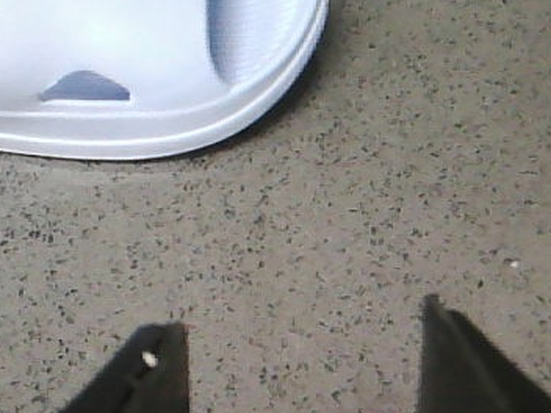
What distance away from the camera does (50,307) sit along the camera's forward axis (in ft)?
0.860

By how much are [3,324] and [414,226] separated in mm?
144

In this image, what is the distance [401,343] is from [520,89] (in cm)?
12.3

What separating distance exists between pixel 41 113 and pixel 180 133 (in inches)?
1.96

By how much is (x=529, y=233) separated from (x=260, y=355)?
107 millimetres

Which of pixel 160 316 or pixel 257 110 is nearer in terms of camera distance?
pixel 160 316

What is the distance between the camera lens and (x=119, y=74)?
10.69 inches

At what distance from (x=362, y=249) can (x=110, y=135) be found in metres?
0.101

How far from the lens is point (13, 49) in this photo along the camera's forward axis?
0.860ft

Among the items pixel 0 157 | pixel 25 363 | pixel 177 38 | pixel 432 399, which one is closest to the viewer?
pixel 432 399

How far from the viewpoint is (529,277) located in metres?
0.269

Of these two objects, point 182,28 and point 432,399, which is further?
point 182,28

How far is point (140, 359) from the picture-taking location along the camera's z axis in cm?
10.0

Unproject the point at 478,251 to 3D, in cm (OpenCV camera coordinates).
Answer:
(7.2, 1.6, 27.4)

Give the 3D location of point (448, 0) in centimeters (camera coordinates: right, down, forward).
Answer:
(7.7, -9.2, 33.9)

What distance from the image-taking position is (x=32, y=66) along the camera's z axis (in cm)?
26.6

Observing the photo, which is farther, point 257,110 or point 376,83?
point 376,83

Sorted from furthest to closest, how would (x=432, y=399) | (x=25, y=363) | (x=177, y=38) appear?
(x=177, y=38), (x=25, y=363), (x=432, y=399)

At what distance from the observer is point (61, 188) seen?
11.31 inches

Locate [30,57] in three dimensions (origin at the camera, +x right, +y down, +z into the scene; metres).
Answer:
(-0.084, -0.051, 0.264)

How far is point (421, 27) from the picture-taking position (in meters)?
0.330

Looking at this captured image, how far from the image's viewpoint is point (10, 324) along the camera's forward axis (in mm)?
259

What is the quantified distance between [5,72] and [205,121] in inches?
2.78
